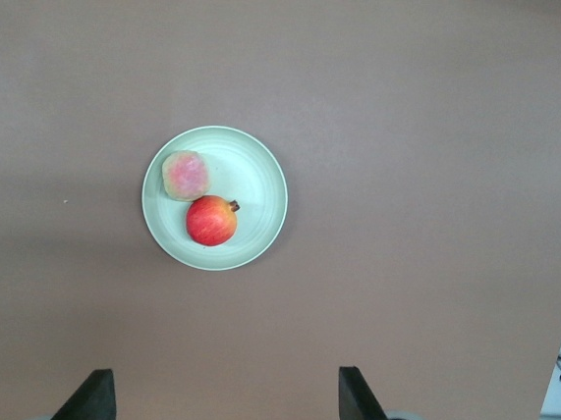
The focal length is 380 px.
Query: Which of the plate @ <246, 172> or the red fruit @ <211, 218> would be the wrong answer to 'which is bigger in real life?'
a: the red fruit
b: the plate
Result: a
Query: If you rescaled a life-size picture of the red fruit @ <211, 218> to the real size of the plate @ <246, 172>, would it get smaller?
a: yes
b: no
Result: b
